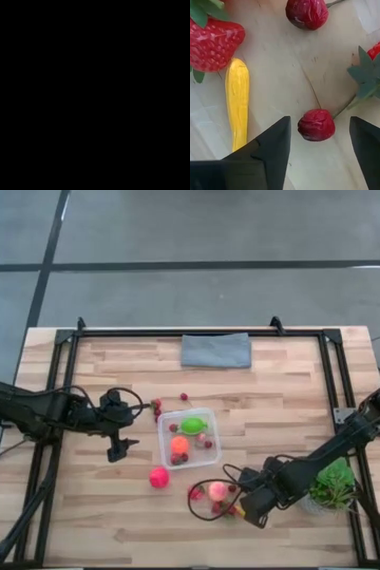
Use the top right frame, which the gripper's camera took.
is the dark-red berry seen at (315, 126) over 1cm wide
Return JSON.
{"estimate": true}
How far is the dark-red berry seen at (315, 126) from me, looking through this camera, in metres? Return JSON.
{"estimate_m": 0.098}
